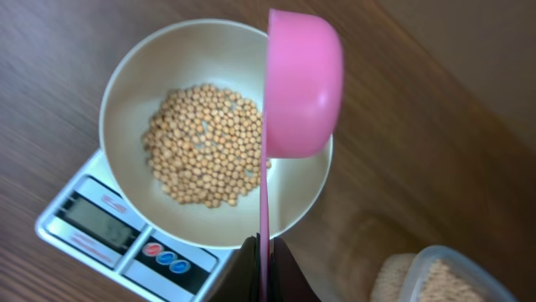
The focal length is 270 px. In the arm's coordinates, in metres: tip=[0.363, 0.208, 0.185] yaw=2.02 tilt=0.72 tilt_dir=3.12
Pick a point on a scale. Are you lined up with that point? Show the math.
Scale: at (88, 223)
Spot straight below the gripper: (206, 225)
Error right in the image ≈ -0.090 m
Error up in the image ≈ -0.001 m
Image right, in the arm's axes = (cos(yaw), sin(yaw)) = (cos(2.02), sin(2.02)) = (-0.434, 0.901)
Image up, in the arm's axes = (-sin(yaw), cos(yaw)) = (-0.901, -0.434)
Move = error right × image right + error up × image up = -0.090 × (-0.434, 0.901) + (-0.001) × (-0.901, -0.434) = (0.040, -0.081) m
Goal = tip + move = (0.363, 0.208) + (0.040, -0.081) = (0.403, 0.127) m
Length of the move = √(0.040² + (-0.081)²) = 0.090 m
Lined up (within 0.02 m)? 0.090 ≥ 0.02, so no
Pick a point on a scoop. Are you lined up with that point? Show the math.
Scoop: at (304, 54)
Spot straight below the gripper: (206, 225)
Error right in the image ≈ 0.011 m
Error up in the image ≈ 0.071 m
Image right, in the arm's axes = (cos(yaw), sin(yaw)) = (cos(2.02), sin(2.02)) = (-0.434, 0.901)
Image up, in the arm's axes = (-sin(yaw), cos(yaw)) = (-0.901, -0.434)
Move = error right × image right + error up × image up = 0.011 × (-0.434, 0.901) + 0.071 × (-0.901, -0.434) = (-0.069, -0.021) m
Goal = tip + move = (0.363, 0.208) + (-0.069, -0.021) = (0.294, 0.187) m
Length of the move = √((-0.069)² + (-0.021)²) = 0.072 m
Lined up (within 0.02 m)? 0.072 ≥ 0.02, so no
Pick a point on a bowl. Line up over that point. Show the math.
Bowl: at (205, 50)
Spot straight below the gripper: (206, 225)
Error right in the image ≈ -0.008 m
Error up in the image ≈ 0.142 m
Image right, in the arm's axes = (cos(yaw), sin(yaw)) = (cos(2.02), sin(2.02)) = (-0.434, 0.901)
Image up, in the arm's axes = (-sin(yaw), cos(yaw)) = (-0.901, -0.434)
Move = error right × image right + error up × image up = -0.008 × (-0.434, 0.901) + 0.142 × (-0.901, -0.434) = (-0.124, -0.069) m
Goal = tip + move = (0.363, 0.208) + (-0.124, -0.069) = (0.239, 0.139) m
Length of the move = √((-0.124)² + (-0.069)²) = 0.142 m
Lined up already (within 0.02 m)? 0.142 ≥ 0.02, so no
